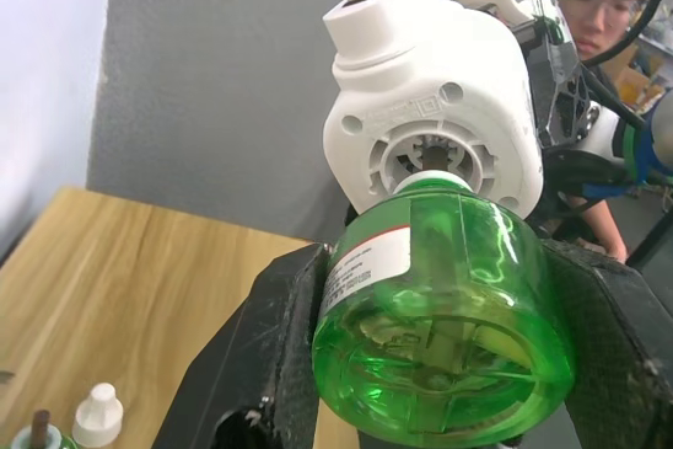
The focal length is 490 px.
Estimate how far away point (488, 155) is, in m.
0.117
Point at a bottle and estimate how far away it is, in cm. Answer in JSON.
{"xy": [436, 303], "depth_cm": 6.9}
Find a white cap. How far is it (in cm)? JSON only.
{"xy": [98, 413], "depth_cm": 27.7}
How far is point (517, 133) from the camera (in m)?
0.112
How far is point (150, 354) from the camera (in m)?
0.356
